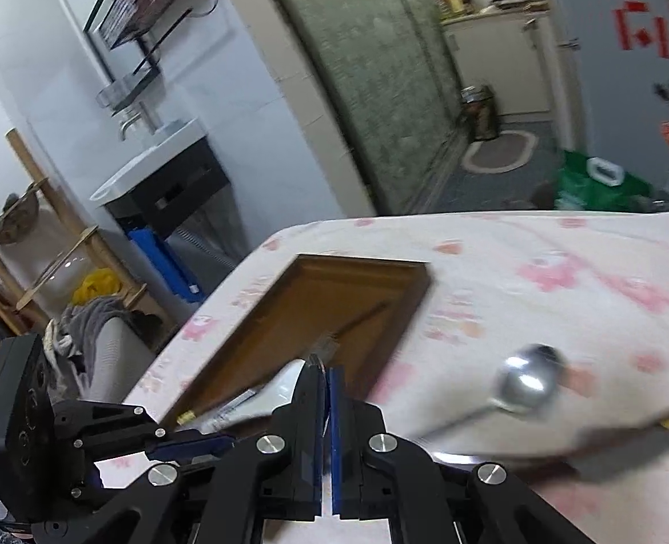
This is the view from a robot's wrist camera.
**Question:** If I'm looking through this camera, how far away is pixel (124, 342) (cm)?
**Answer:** 75.3 centimeters.

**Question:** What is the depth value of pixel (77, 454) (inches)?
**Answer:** 6.1 inches.

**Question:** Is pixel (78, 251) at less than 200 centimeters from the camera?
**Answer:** Yes.

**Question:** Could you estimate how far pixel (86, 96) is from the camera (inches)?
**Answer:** 39.6 inches.

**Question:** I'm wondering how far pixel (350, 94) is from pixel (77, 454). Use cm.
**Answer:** 115.5 centimeters.

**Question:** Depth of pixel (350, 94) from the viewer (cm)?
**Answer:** 105.0 centimeters.

